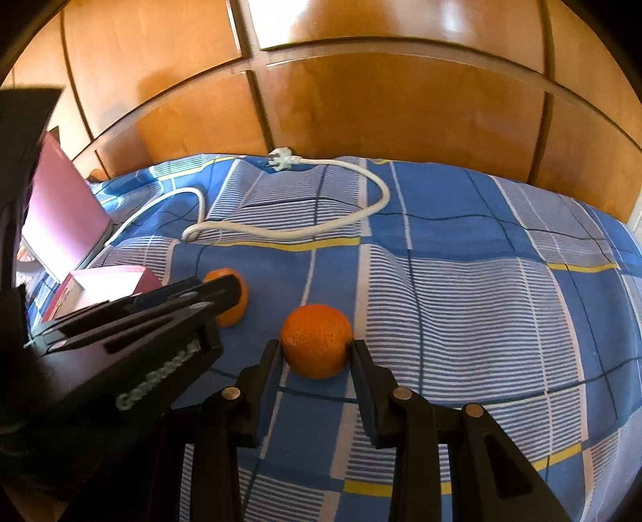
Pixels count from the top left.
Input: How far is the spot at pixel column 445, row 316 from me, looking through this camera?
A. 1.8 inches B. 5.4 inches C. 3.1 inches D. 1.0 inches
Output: B
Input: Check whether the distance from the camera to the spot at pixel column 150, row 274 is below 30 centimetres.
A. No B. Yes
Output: B
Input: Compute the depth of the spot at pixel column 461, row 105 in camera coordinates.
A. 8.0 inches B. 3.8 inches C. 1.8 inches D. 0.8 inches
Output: A
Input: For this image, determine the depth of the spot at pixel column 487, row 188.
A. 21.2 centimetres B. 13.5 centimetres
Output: A
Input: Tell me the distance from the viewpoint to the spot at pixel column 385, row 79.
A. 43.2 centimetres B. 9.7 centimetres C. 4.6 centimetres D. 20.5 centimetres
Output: D
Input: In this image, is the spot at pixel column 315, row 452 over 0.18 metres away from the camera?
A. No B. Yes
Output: A
